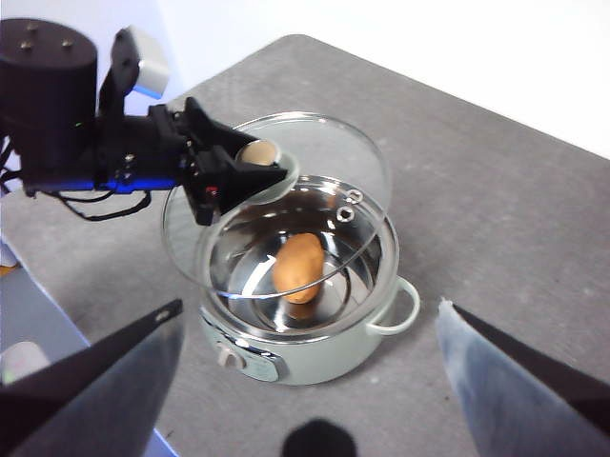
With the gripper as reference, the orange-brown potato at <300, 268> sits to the left.
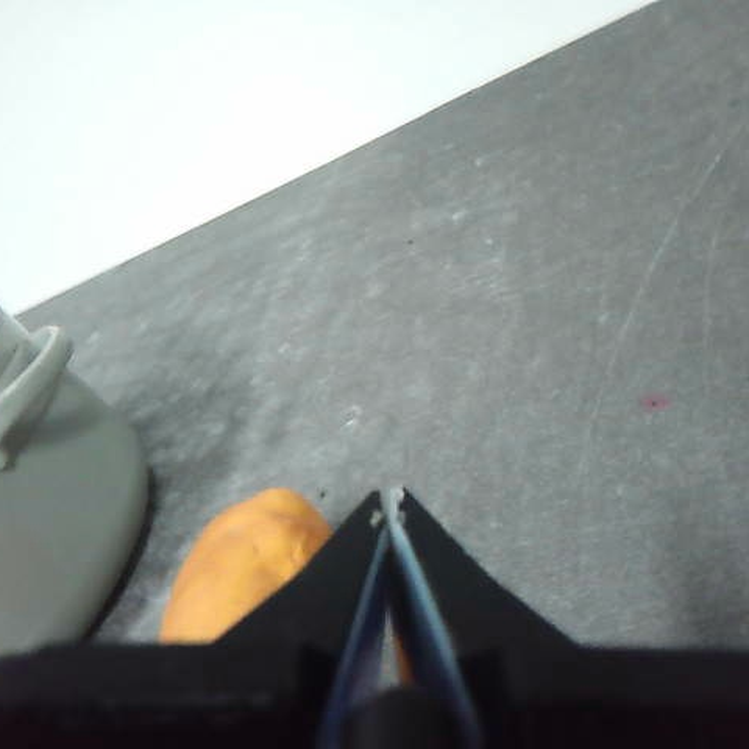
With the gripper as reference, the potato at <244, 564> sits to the left.
